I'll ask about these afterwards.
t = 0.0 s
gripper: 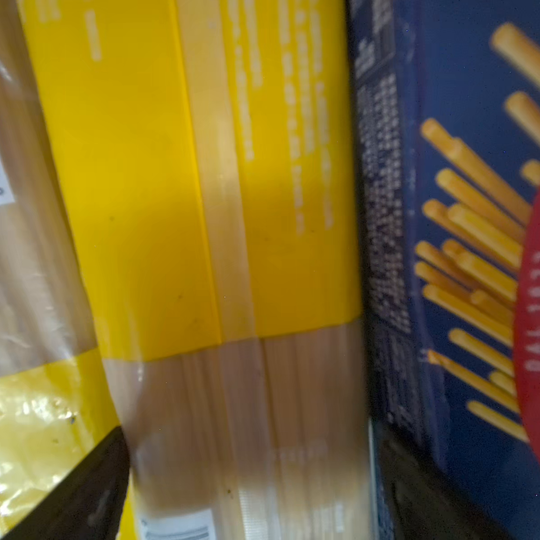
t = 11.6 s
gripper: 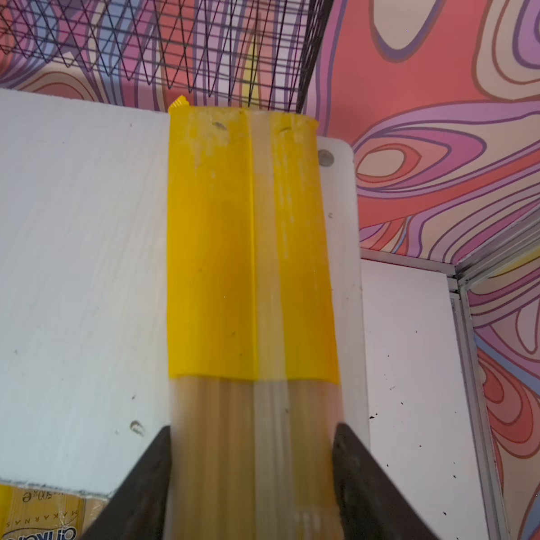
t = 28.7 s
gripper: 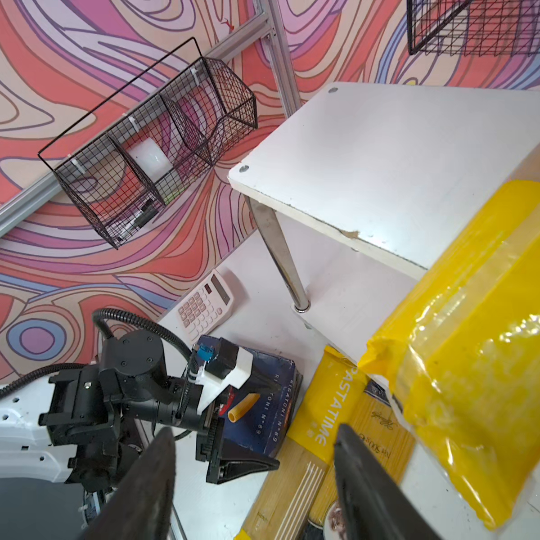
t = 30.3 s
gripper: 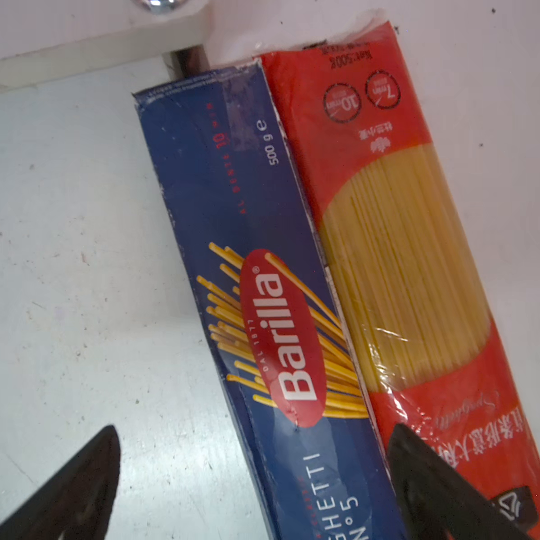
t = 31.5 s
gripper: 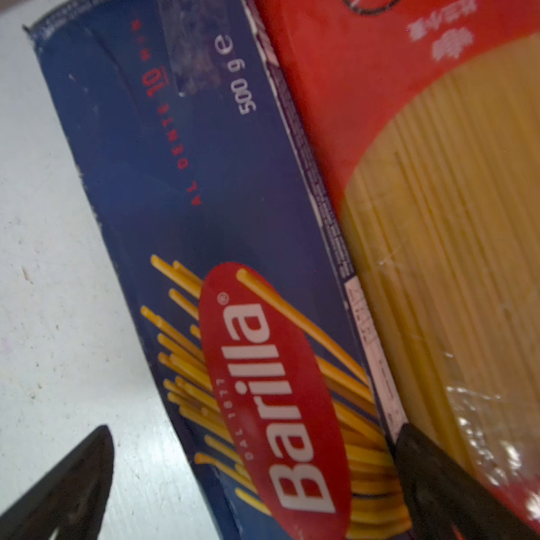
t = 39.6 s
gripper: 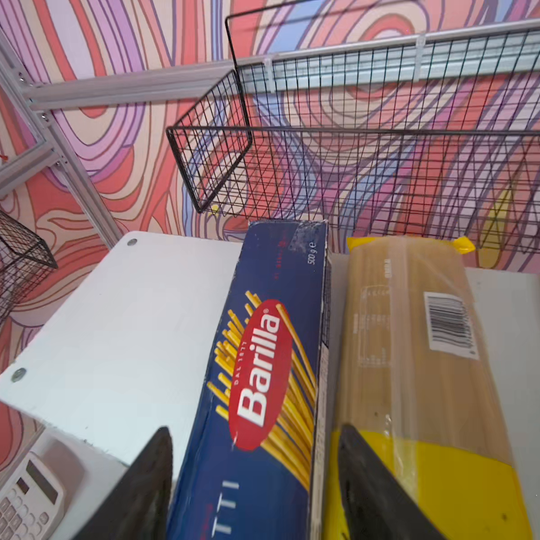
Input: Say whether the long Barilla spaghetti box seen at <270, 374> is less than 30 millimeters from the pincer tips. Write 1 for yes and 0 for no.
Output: 0
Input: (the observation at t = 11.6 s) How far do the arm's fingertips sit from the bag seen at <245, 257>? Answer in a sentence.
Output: The gap between the jaw tips and the bag seen at <245, 257> is about 64 millimeters.
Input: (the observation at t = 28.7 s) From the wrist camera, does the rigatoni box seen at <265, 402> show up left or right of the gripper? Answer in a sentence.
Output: With respect to the fingers, the rigatoni box seen at <265, 402> is located on the right.
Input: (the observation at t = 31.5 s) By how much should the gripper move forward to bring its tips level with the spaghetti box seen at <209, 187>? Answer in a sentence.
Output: Ignoring sideways offset, the spaghetti box seen at <209, 187> is ahead of the fingertips along the gripper's pointing direction by 30 millimeters.
